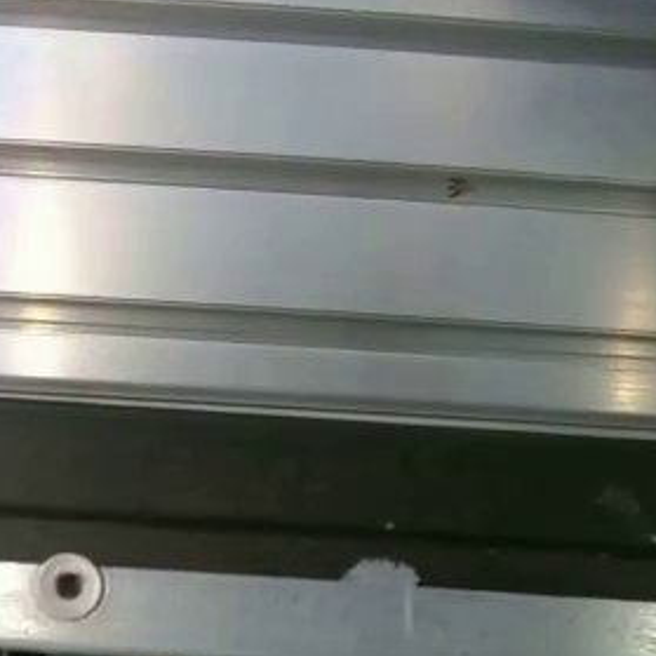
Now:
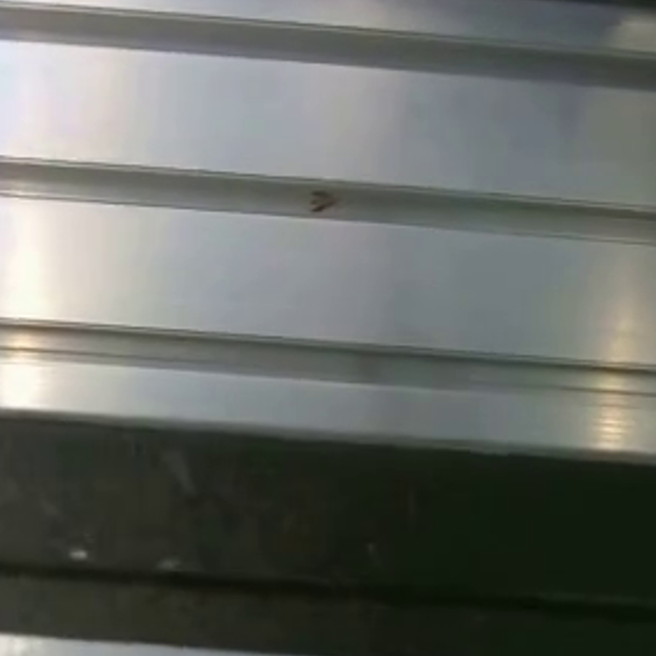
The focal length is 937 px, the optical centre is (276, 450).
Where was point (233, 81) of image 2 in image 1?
[378, 73]
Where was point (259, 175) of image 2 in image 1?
[403, 163]
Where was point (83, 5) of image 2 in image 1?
[235, 2]
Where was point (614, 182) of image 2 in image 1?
out of view
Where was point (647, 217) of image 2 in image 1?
out of view
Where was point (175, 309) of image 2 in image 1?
[326, 291]
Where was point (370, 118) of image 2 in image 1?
[506, 108]
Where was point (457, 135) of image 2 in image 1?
[588, 123]
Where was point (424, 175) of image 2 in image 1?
[557, 161]
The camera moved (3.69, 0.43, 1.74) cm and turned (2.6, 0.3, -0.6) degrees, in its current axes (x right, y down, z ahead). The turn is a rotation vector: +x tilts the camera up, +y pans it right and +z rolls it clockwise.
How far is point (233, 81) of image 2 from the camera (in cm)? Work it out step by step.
In image 1: (378, 73)
Lens distortion: small
Corrected for the turn = (378, 73) rotated by (-2.6, -0.3, 0.6) degrees = (375, 123)
Parallax in x = 375 - 233 = 142 px
Pixels from centre = 375 - 276 = 99 px
Depth = (focal length * move right - pixels from centre * move ahead) / parallax = (937 * 3.69 - 99 * 1.74) / 142 = (3457.53 - 172.26) / 142 = 3285.27 / 142 = 23.1 cm
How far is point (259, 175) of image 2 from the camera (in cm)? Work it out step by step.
In image 1: (403, 163)
Lens distortion: small
Corrected for the turn = (403, 163) rotated by (-2.6, -0.3, 0.6) degrees = (399, 210)
Parallax in x = 399 - 259 = 140 px
Pixels from centre = 399 - 276 = 123 px
Depth = (focal length * move right - pixels from centre * move ahead) / parallax = (937 * 3.69 - 123 * 1.74) / 140 = (3457.53 - 214.02) / 140 = 3243.51 / 140 = 23.2 cm
